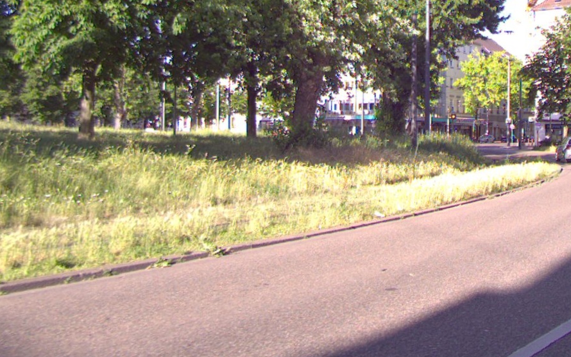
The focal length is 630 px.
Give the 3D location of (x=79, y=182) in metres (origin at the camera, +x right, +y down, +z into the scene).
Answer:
(-3.81, 0.04, 12.56)

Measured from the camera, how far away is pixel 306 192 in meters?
14.3

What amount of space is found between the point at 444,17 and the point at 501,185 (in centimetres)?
3439

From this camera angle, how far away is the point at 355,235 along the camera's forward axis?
8.74 m

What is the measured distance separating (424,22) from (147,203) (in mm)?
35387

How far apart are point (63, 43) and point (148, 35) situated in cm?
301

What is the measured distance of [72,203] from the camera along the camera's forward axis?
1144cm

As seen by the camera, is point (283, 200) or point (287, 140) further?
point (287, 140)

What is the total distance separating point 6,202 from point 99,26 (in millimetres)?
11063

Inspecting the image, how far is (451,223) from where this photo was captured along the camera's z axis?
9696 mm

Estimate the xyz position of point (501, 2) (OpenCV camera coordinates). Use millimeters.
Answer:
(17794, -13932, 49409)

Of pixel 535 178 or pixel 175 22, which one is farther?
pixel 175 22

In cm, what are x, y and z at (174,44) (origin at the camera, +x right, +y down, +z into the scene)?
(-408, -486, 2410)

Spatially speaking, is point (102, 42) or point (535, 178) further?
point (102, 42)

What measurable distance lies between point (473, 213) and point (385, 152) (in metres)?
10.0

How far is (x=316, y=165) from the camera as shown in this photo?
671 inches

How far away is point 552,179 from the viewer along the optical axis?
17988mm

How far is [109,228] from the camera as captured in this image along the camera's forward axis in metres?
9.17

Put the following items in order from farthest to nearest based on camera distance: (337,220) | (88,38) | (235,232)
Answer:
1. (88,38)
2. (337,220)
3. (235,232)

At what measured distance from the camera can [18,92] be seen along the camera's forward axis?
80.3 meters

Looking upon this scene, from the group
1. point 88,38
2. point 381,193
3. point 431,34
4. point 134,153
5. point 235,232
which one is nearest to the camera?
point 235,232

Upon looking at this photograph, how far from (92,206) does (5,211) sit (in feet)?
4.28

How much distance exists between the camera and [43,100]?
3229 inches
